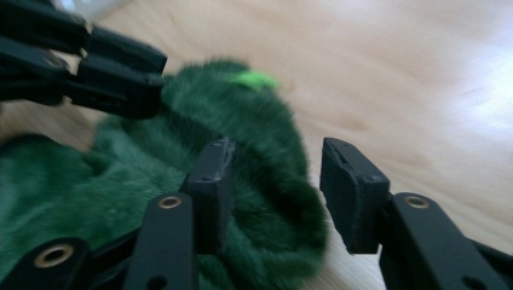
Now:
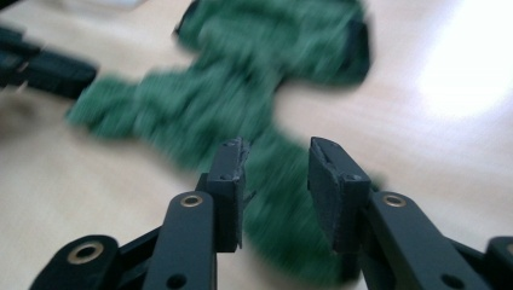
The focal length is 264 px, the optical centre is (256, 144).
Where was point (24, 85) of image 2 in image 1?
moved
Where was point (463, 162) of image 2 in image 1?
out of view
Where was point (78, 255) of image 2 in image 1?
on the gripper
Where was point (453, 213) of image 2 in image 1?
out of view
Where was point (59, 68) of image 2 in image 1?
moved
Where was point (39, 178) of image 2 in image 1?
out of view
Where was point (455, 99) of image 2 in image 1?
out of view
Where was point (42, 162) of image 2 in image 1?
out of view
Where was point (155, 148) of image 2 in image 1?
out of view
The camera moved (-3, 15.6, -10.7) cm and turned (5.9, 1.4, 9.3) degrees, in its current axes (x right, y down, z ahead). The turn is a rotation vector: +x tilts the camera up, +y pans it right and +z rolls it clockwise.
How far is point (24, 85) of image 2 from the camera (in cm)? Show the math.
Same point in image 1: it moved, so can't triangulate
Depth by eye ≈ 19.2 cm
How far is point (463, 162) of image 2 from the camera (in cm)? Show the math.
Same point in image 1: out of view, so can't triangulate
Depth by eye ≈ 13.8 cm
